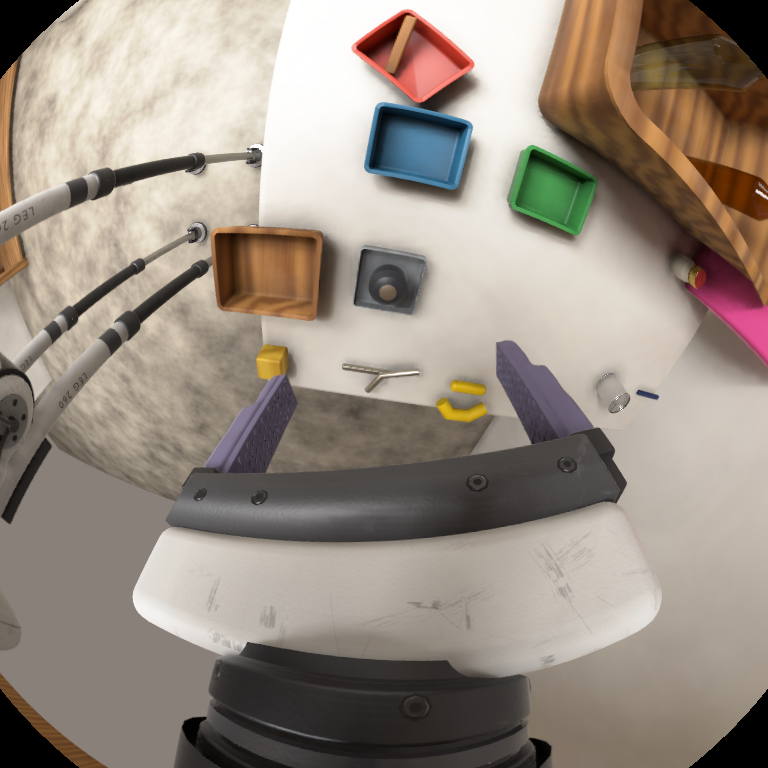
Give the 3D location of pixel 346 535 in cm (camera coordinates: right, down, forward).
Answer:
(-0.7, 2.9, 5.2)

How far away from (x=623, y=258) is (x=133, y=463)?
13.643 feet

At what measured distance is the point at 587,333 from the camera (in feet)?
1.448

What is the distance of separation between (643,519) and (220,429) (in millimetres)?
2360

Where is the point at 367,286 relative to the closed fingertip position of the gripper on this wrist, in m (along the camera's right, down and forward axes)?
(-0.027, -0.135, 0.257)

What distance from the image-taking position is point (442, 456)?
6.538ft

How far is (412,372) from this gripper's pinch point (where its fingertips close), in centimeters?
34.6

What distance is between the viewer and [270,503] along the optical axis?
62 mm

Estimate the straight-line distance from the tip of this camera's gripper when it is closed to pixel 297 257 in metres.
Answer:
0.312

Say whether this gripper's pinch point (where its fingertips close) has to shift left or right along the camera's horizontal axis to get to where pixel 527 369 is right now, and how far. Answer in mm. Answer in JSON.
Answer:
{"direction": "right", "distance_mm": 55}

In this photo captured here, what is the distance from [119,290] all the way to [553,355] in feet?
6.540

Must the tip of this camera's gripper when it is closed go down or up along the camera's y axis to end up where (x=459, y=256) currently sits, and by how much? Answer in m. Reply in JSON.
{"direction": "up", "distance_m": 0.172}

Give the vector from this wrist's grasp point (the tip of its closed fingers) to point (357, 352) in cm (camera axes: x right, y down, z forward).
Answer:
(-4.8, -4.8, 34.0)

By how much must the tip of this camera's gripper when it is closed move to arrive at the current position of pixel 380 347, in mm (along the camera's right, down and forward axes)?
(-9, -55, 332)

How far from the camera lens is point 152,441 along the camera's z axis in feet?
6.973

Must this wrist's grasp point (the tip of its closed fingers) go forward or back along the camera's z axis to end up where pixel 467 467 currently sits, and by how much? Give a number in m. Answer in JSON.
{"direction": "back", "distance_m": 0.092}

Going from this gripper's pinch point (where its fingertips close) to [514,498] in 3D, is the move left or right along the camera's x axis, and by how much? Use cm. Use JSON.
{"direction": "right", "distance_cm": 2.2}

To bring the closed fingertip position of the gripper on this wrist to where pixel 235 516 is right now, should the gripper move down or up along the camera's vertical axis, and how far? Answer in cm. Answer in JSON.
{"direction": "down", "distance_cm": 3.6}

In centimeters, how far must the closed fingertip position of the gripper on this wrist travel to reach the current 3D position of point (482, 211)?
31.1

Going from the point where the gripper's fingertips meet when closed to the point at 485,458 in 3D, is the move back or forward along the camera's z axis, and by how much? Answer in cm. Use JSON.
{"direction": "back", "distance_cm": 9.1}
